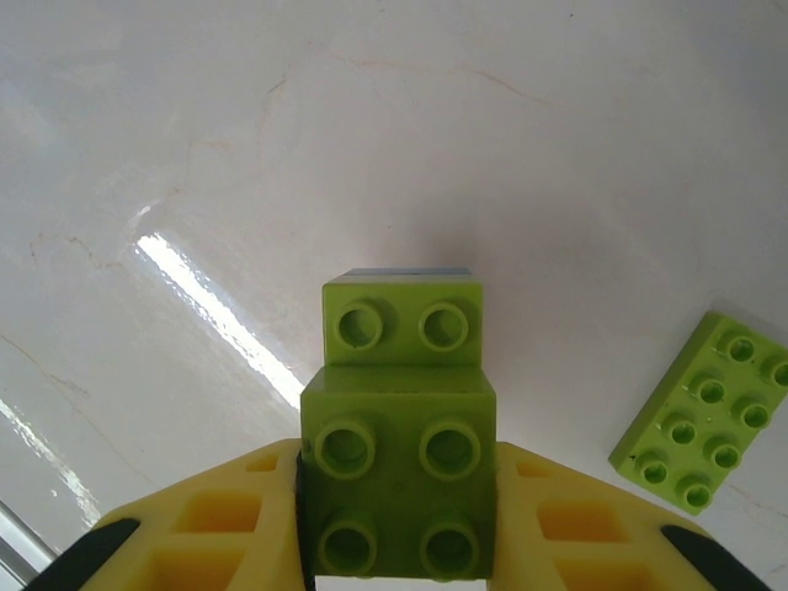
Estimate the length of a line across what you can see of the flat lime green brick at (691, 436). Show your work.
True size: about 6.3 cm
Edges: (653, 493), (760, 334)
Size in the image = sqrt((760 - 653)^2 + (493 - 334)^2) = 192 px
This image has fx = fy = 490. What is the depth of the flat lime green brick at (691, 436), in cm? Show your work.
Depth = focal length * true size / size in the image = 490 * 6.3 / 192 = 16.1 cm
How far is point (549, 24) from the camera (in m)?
0.155
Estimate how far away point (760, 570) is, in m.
0.175
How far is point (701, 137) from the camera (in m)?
0.156
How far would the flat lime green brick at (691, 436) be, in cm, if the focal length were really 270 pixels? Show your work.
Depth = focal length * true size / size in the image = 270 * 6.3 / 192 = 8.9 cm
